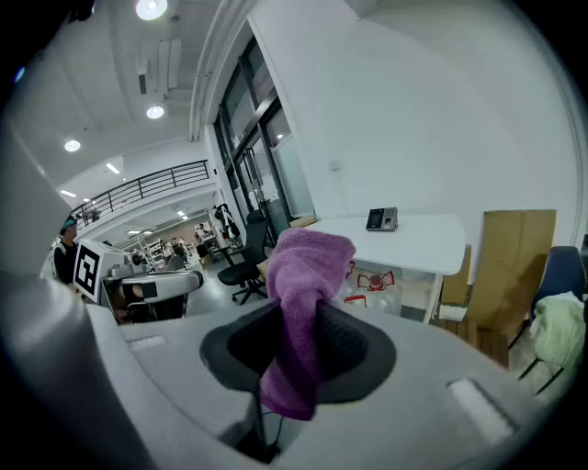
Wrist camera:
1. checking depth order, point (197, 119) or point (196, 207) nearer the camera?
point (197, 119)
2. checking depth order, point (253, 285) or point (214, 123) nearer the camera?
point (253, 285)
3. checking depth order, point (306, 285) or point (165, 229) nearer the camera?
point (306, 285)
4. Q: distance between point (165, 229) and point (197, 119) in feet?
13.7
